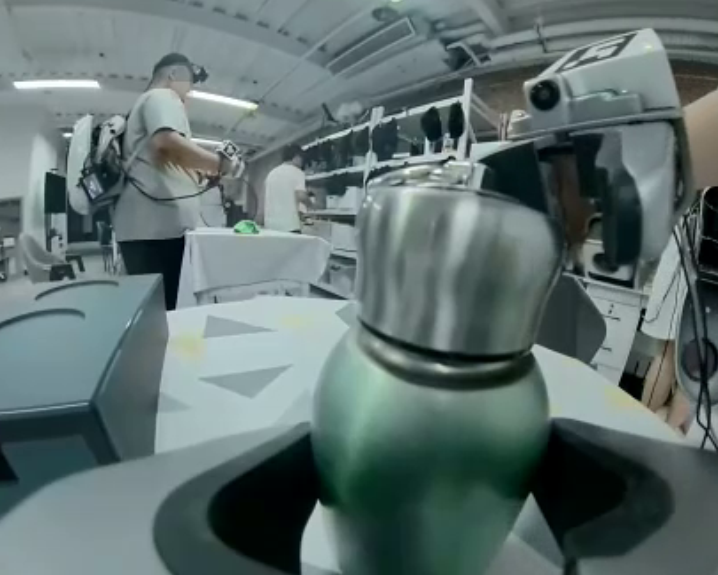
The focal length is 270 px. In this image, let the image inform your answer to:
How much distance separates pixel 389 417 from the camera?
8.1cm

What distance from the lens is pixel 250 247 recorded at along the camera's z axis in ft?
3.841

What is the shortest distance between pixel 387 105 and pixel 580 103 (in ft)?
11.877

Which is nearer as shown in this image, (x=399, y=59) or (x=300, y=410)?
(x=300, y=410)

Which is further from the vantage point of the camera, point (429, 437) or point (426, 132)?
point (426, 132)

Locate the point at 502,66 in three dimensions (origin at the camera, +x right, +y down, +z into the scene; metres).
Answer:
(1.189, -2.083, 1.817)

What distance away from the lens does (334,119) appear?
10.394ft

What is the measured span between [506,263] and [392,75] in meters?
3.409

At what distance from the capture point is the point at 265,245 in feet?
3.957

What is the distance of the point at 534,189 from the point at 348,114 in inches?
125.81

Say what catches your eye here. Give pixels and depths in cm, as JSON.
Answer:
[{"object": "green cup", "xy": [431, 442], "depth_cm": 7.5}]

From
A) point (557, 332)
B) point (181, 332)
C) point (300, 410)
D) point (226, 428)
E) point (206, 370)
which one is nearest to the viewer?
point (226, 428)

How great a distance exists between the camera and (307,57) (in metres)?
2.549

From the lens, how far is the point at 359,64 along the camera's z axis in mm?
2418

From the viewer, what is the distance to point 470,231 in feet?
0.213

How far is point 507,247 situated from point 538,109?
0.127m

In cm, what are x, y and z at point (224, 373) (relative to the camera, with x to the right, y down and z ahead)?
(-12.2, 7.4, 23.1)

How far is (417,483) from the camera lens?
0.076 meters
